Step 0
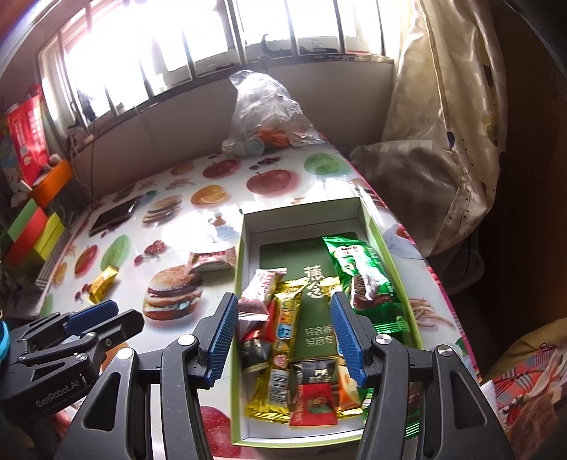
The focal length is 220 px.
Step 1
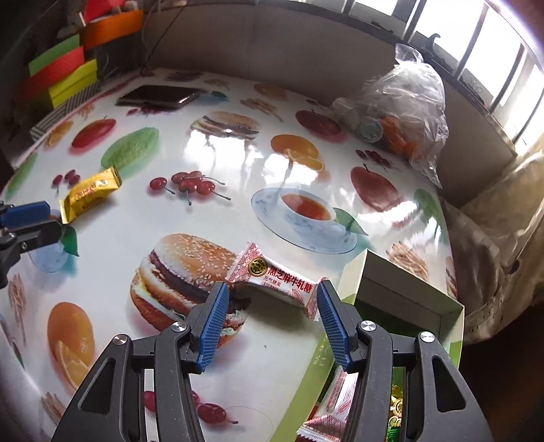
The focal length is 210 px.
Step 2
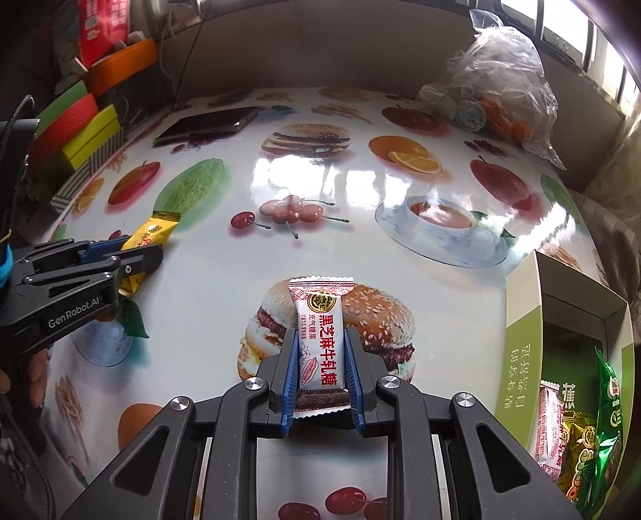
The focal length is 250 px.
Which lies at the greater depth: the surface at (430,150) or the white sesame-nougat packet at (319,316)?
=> The surface at (430,150).
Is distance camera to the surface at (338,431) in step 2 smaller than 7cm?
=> No.
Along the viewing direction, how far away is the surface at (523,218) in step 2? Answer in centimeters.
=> 17.1cm.
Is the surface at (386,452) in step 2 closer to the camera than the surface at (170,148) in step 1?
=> Yes.
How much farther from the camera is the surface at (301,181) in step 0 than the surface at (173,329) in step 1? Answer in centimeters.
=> 29.0cm.
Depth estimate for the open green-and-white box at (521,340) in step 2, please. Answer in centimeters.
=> 9.6cm.
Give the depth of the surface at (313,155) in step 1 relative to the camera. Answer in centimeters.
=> 25.7cm.
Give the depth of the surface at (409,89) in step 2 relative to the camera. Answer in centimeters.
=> 33.1cm.
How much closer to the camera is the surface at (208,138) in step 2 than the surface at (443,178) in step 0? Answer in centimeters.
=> 15.8cm.
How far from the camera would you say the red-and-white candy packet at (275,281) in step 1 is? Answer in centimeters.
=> 14.3cm.
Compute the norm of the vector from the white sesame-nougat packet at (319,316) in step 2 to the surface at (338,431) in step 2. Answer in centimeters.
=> 5.9cm.
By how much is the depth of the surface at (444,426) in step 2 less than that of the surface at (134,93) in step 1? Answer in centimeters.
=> 21.6cm.
